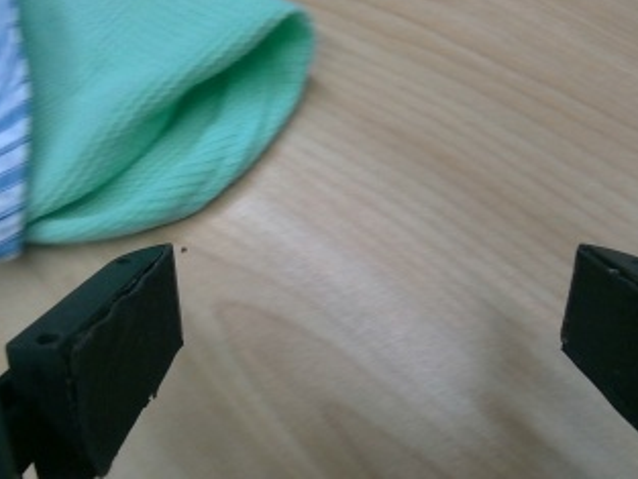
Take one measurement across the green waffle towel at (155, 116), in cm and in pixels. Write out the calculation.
Physical span ~ 8.1 cm
Edge pixels: (33, 116), (286, 116)
Span in the image = 286 - 33 = 253 px
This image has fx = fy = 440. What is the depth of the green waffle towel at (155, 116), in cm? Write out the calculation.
Depth = focal length * physical span / span in the image = 440 * 8.1 / 253 = 14.1 cm
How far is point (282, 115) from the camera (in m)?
0.14
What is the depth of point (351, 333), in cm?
11.6
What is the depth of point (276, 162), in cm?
13.8
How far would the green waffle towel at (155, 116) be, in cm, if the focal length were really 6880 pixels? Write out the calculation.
Depth = focal length * physical span / span in the image = 6880 * 8.1 / 253 = 220.3 cm
